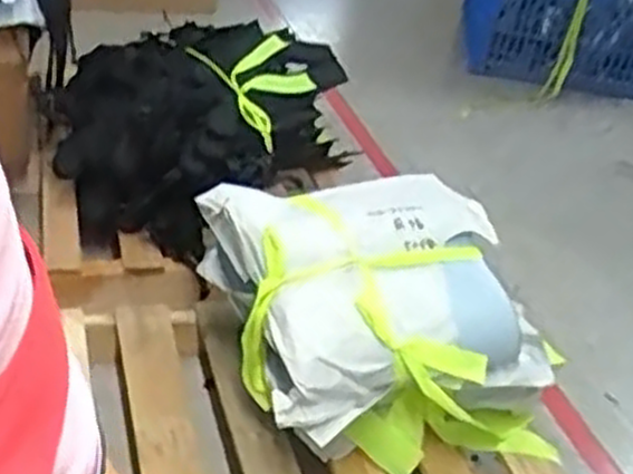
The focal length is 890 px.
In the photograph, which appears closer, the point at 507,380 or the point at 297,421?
the point at 297,421

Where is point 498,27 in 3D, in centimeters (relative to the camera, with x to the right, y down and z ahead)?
(54.6, -63.6, 281.3)

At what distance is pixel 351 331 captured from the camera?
127.3 cm

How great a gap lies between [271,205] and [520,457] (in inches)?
21.78

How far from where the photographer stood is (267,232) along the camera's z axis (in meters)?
1.33

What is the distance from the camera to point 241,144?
180.1 cm

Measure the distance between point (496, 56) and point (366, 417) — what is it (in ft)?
5.78

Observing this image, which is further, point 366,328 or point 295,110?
point 295,110

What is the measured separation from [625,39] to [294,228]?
1.79 metres

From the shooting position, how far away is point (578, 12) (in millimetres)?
2697

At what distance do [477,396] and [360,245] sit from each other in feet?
1.00

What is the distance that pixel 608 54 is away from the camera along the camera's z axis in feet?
9.11

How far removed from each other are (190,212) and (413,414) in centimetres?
59.5

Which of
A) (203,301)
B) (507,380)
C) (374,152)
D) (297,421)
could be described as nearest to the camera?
(297,421)

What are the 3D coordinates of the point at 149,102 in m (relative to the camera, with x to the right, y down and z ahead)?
(-0.338, -0.272, 1.778)

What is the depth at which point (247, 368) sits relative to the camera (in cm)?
134.3

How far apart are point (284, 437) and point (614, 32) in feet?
6.16

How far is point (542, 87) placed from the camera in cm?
278.3

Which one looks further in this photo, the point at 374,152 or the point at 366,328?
the point at 374,152

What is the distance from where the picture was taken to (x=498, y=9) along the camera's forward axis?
2753mm

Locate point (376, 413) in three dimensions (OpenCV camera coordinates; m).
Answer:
(0.089, 0.264, 1.336)

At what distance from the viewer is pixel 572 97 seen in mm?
2822

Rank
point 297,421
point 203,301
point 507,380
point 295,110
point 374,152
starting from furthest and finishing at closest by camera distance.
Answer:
point 374,152
point 295,110
point 203,301
point 507,380
point 297,421
